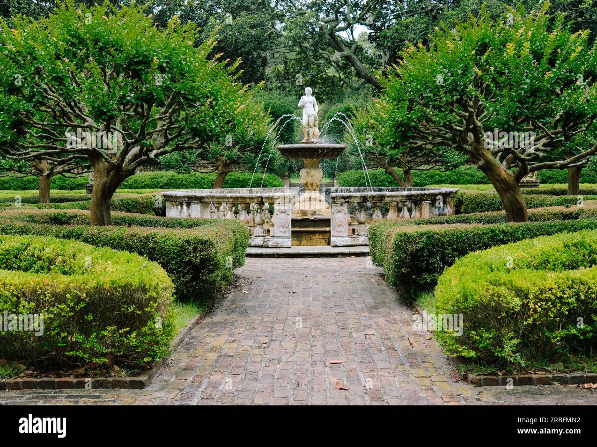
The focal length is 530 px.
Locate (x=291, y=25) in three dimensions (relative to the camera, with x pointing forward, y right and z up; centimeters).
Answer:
(3278, -47, 1230)

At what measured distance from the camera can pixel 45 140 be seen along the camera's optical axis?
38.2ft

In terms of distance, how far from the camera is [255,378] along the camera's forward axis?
4.89 metres

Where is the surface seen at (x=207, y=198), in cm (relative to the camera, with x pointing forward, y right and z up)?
(1367, -235, 66)

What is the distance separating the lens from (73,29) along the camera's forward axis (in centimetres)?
884

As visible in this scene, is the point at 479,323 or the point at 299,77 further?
the point at 299,77

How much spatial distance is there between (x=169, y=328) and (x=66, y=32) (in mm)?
6254

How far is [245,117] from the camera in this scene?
56.1 ft

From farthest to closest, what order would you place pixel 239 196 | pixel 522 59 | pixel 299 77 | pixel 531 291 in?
1. pixel 299 77
2. pixel 239 196
3. pixel 522 59
4. pixel 531 291

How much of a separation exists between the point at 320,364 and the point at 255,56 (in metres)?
32.5

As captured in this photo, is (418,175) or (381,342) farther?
(418,175)

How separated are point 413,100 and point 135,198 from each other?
10154mm

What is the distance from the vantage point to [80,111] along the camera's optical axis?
960cm

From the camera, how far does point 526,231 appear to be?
8.34 meters

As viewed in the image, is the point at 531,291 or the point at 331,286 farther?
the point at 331,286

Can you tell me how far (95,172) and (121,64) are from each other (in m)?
2.23

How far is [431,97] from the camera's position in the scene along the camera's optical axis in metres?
9.23

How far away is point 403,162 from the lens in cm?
2088

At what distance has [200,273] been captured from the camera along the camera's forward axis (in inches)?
289

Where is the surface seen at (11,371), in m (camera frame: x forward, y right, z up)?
(4.82, -2.62, -1.35)

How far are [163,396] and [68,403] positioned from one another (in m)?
0.77

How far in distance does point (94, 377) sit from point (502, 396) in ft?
11.8

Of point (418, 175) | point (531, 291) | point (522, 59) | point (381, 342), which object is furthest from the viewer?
point (418, 175)
